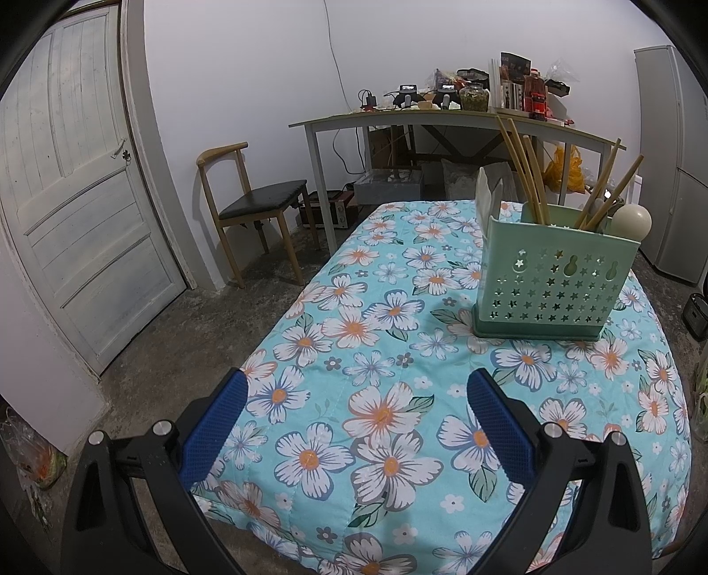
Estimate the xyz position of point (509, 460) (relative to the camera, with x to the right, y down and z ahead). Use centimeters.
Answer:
(4.9, 5.1, 6.4)

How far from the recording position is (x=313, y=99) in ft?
5.185

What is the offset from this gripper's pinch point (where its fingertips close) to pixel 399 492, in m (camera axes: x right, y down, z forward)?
(0.035, 0.113, 0.038)

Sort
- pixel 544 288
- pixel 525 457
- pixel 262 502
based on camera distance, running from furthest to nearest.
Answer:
pixel 544 288 > pixel 262 502 > pixel 525 457

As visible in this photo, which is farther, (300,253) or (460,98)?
(300,253)

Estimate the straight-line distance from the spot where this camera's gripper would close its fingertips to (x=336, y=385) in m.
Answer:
0.141

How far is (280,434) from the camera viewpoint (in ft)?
0.729

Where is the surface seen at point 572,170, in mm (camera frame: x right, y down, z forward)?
(1346, -794, 1135)

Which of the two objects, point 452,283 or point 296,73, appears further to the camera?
point 296,73

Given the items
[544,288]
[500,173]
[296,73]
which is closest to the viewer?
[544,288]

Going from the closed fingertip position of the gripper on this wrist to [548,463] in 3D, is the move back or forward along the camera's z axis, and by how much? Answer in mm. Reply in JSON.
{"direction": "back", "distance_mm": 84}

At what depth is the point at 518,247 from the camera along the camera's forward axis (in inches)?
8.35

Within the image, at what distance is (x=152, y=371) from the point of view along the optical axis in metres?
0.925

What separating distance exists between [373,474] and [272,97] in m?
1.833

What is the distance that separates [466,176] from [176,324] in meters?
1.622

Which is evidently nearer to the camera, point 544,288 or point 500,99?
point 544,288

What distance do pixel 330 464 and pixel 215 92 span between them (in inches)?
61.53

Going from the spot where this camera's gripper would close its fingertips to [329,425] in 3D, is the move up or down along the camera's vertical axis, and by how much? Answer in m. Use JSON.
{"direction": "down", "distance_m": 0.079}

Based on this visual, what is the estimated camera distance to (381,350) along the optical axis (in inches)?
11.33

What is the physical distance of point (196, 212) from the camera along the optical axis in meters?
1.118

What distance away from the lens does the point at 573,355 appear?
23.2 cm

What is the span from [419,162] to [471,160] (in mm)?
420

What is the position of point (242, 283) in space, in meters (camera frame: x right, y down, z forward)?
(-0.571, -0.078, 1.310)

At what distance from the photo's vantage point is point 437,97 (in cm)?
98.5

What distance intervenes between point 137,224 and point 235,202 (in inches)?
22.08

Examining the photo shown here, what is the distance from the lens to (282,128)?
1431mm

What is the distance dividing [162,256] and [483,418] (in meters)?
1.601
